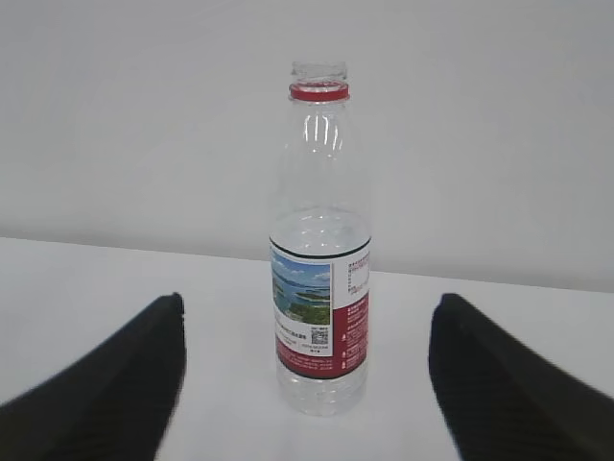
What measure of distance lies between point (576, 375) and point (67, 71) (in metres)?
0.516

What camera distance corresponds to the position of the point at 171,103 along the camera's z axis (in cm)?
46.2

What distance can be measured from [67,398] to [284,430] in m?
0.259

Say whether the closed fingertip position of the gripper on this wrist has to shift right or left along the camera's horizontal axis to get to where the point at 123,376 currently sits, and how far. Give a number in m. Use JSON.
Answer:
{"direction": "left", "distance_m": 0.031}

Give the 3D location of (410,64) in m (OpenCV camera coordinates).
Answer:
(0.087, -0.127, 0.405)

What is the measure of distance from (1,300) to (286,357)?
302 millimetres

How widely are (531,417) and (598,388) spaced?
1.062 ft

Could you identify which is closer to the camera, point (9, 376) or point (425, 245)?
point (9, 376)

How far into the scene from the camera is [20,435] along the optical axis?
6.3 cm

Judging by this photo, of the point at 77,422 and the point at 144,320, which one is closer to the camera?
the point at 77,422

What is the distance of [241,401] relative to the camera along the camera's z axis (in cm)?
32.8

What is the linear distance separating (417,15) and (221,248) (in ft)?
1.013

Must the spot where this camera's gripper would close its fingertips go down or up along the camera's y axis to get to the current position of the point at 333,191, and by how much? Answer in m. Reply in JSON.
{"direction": "up", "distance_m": 0.037}

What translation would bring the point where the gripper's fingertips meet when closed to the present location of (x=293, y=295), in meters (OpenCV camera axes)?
(-0.008, 0.023, 0.156)

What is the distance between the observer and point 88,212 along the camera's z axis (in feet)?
1.771

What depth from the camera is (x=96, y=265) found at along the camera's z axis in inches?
19.30

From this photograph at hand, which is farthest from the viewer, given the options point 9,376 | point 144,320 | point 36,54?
point 36,54

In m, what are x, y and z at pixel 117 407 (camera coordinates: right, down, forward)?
(-0.033, 0.033, 0.081)

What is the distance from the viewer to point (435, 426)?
0.307 m

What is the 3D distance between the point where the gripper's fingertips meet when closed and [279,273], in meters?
0.159

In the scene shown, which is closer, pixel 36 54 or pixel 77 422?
pixel 77 422

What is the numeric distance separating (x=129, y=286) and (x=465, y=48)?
14.65 inches

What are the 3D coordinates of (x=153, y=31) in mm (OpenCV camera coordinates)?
(-142, -166, 432)

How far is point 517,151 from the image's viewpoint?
0.421 metres

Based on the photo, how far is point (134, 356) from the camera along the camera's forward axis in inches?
3.46

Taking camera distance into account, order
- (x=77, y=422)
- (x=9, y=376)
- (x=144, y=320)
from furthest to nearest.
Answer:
1. (x=9, y=376)
2. (x=144, y=320)
3. (x=77, y=422)

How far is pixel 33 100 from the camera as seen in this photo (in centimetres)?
48.8
